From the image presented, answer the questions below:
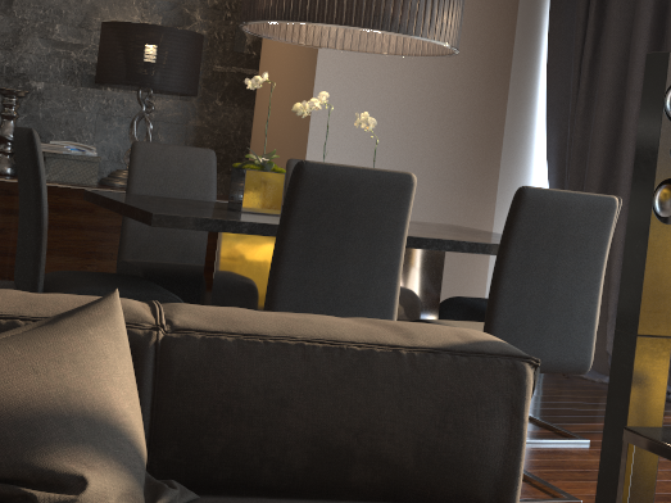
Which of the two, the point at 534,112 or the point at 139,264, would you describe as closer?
the point at 139,264

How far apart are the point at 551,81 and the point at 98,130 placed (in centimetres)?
280

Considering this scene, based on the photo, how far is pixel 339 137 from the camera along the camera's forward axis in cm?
639

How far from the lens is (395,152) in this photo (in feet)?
21.6

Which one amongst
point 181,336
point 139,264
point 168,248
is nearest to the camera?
point 181,336

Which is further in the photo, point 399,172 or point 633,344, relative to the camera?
point 399,172

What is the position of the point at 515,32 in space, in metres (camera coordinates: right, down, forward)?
(1.11, -1.35, 6.87)

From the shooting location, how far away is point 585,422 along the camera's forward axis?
4.81m

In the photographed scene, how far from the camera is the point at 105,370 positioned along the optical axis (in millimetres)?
1744

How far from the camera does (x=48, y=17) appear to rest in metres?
6.60

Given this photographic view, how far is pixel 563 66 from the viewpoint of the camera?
694 centimetres

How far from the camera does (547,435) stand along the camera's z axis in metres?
4.48

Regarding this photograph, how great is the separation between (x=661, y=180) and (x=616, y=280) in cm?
397

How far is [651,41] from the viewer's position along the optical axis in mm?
6152

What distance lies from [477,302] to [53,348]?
289cm

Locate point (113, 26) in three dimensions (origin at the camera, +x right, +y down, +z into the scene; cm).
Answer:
(-125, -127, 630)

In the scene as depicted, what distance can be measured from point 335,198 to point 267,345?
44.8 inches

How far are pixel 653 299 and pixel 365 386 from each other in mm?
692

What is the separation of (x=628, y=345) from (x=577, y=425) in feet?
8.22

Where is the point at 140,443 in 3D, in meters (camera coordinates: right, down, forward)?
(-0.29, 0.29, 1.73)

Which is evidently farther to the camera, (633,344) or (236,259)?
(236,259)

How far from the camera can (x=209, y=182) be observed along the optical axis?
4832 millimetres

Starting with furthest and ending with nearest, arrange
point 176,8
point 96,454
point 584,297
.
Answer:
1. point 176,8
2. point 584,297
3. point 96,454
